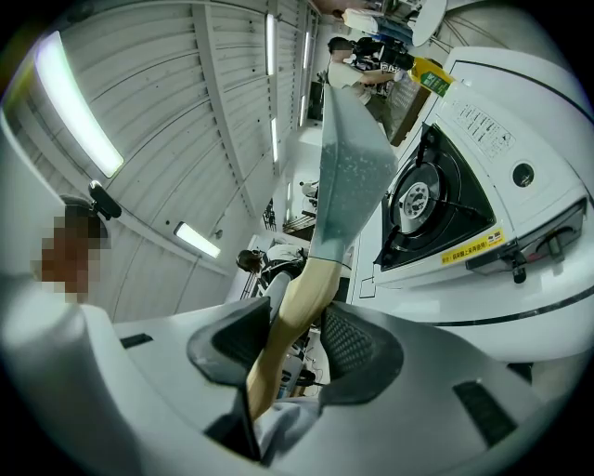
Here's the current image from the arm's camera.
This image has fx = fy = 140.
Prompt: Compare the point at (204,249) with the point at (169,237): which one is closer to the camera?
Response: the point at (169,237)

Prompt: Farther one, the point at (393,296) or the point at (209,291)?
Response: the point at (209,291)

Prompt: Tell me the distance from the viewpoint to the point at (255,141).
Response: ~3.03 meters

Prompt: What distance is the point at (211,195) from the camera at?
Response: ~2.32 meters

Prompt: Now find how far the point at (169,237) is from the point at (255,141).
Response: ~2.85 meters

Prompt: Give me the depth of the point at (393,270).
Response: ~0.22 meters

